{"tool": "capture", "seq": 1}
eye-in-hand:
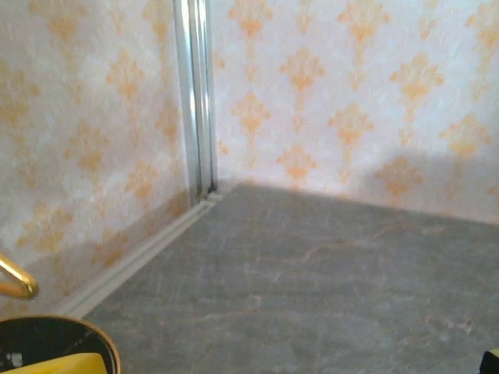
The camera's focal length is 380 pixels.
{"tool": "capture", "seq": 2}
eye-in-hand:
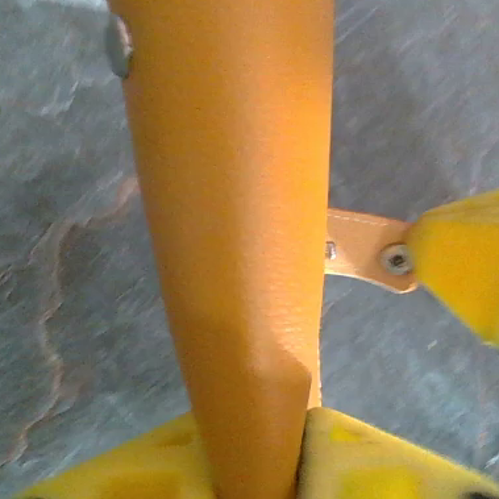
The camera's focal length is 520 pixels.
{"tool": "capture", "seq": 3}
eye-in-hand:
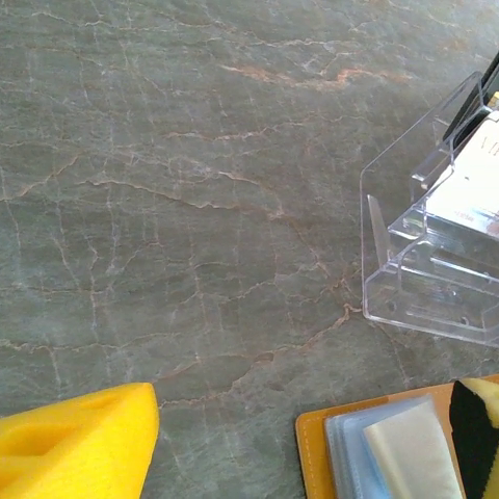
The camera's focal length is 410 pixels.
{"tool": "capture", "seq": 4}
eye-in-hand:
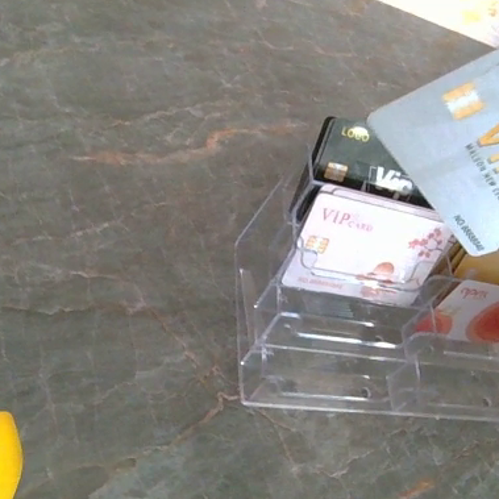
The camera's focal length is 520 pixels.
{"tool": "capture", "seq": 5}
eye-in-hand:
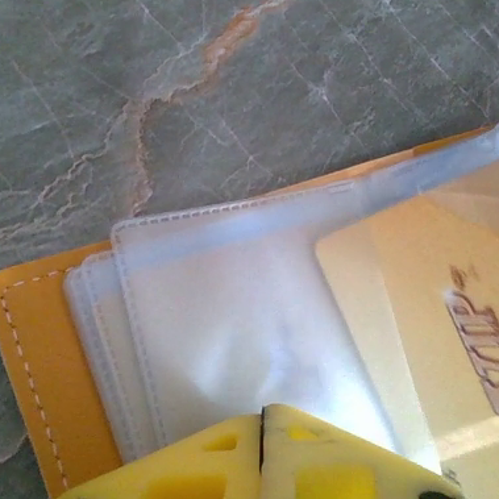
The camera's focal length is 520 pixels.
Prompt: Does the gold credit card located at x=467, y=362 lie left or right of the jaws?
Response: right

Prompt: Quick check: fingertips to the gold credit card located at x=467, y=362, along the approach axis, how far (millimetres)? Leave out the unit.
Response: 21

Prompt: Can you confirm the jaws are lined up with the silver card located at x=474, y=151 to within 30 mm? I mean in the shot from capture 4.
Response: No.

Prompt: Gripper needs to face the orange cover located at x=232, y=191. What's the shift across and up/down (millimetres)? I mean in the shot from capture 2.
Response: left by 4, then up by 52

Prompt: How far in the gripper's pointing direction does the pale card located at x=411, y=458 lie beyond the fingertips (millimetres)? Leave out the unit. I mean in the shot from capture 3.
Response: 63

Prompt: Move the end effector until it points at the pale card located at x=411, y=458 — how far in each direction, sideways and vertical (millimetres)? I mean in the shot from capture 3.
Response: right by 53, then down by 101

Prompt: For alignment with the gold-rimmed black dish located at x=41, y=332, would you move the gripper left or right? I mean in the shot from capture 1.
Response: left

